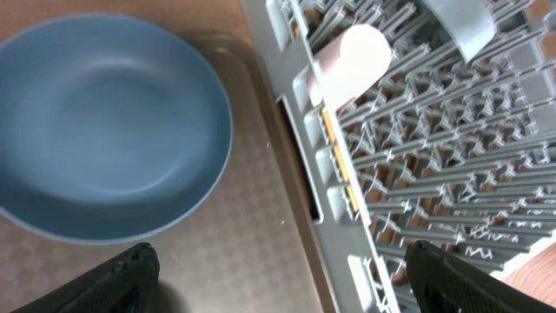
Input: What's the distance to point x=347, y=98 from the camera position (m)? Leave out the unit.
Output: 0.312
Input: What's the distance to point x=413, y=263 from the camera position (m)? Leave out the unit.
Output: 0.091
Input: What's the distance to point x=236, y=69 from the camera position (m)? Leave out the unit.
Output: 0.339
Input: What's the distance to point x=392, y=22 from the camera position (m)? Leave out the unit.
Output: 0.407
